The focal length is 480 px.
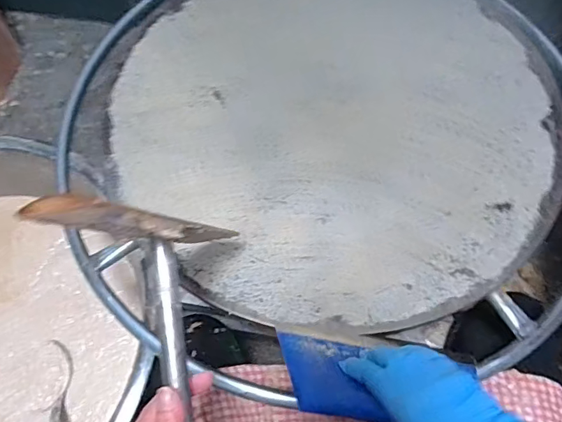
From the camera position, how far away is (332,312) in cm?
50.0

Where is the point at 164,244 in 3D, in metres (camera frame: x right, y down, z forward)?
(-0.090, 0.026, 0.364)

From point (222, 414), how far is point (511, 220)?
391mm

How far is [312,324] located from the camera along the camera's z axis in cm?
49.3

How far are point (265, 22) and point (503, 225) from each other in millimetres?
406

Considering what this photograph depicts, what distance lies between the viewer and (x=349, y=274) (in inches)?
20.38

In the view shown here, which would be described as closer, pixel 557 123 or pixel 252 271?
pixel 252 271

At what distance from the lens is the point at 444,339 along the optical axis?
2.369ft

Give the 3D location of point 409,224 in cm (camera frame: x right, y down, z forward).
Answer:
(14.4, 1.5, 54.5)

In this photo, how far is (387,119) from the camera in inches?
23.92

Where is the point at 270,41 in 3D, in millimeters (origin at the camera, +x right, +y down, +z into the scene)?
(-15, -230, 651)

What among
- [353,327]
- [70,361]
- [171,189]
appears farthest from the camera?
[70,361]

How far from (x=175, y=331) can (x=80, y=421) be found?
1.514 ft

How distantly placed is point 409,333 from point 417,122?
0.320 meters

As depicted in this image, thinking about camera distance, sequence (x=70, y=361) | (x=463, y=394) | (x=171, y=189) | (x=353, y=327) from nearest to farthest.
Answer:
(x=463, y=394) < (x=353, y=327) < (x=171, y=189) < (x=70, y=361)

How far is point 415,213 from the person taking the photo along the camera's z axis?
1.808ft

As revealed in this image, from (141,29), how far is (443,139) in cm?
44.4

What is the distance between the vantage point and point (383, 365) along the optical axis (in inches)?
15.29

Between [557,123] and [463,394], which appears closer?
[463,394]

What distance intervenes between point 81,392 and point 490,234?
0.619 meters

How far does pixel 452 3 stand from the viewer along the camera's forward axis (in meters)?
0.693

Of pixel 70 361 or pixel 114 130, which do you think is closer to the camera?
pixel 114 130

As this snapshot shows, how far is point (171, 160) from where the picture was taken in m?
0.579
